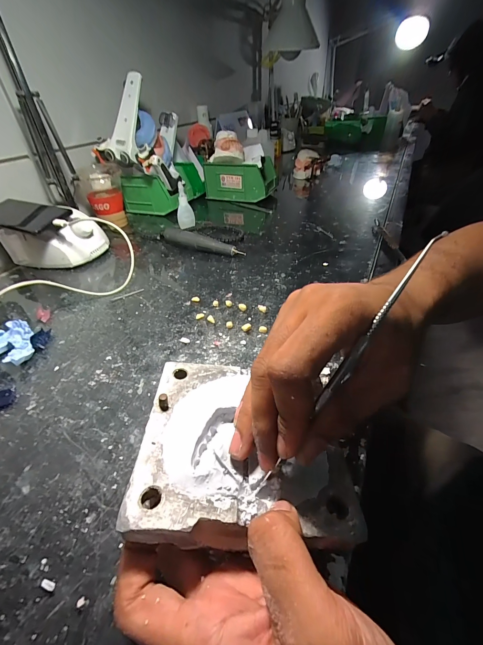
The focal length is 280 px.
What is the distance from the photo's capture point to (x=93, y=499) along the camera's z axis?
0.656ft

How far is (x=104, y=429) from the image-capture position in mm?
242

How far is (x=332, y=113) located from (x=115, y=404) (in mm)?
1808

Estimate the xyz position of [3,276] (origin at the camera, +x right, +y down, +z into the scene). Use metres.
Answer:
(-0.405, -0.077, 0.473)

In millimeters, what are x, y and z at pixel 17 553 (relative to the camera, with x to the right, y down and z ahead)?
(-143, 147, 177)

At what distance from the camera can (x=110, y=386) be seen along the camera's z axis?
0.277 m

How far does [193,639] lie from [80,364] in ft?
0.860

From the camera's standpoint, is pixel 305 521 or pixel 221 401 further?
pixel 221 401

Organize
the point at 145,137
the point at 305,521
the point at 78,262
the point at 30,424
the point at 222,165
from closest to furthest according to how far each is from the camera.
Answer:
the point at 305,521
the point at 30,424
the point at 78,262
the point at 145,137
the point at 222,165

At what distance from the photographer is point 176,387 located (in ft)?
0.670

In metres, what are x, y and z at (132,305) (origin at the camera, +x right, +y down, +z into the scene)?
(-0.151, -0.023, 0.386)

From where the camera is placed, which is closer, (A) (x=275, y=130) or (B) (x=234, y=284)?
(B) (x=234, y=284)

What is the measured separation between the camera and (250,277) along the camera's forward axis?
0.424 meters

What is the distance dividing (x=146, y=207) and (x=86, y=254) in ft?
0.833

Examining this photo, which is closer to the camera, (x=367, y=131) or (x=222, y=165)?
(x=222, y=165)

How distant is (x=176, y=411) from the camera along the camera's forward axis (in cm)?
18.9

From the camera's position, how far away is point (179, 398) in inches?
7.76

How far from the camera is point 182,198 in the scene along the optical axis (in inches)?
21.93

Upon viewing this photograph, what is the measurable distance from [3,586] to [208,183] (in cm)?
76.7

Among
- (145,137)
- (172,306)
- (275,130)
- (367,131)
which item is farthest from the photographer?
(367,131)

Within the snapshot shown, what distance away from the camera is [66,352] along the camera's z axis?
1.046 ft

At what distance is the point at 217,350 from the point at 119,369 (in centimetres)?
10.6

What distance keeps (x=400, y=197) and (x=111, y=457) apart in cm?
77.5
